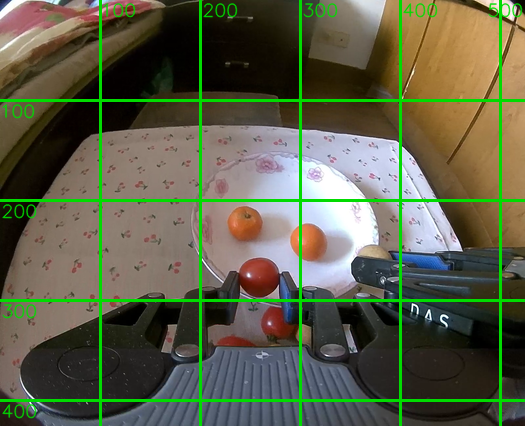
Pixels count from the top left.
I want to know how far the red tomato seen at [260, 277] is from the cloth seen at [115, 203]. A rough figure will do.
22 cm.
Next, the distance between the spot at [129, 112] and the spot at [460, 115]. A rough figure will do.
102 cm.
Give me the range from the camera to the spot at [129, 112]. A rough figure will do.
55 cm.
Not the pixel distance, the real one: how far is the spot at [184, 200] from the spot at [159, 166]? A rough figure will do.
8 cm.
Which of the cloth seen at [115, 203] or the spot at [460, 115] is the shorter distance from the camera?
The cloth seen at [115, 203].
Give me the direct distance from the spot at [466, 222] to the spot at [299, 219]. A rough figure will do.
70 cm.
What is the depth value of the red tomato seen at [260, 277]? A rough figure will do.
14 cm.
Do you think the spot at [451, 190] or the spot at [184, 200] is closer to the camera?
The spot at [184, 200].
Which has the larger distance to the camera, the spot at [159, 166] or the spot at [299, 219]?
The spot at [159, 166].
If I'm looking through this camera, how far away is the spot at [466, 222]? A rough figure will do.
58 cm.
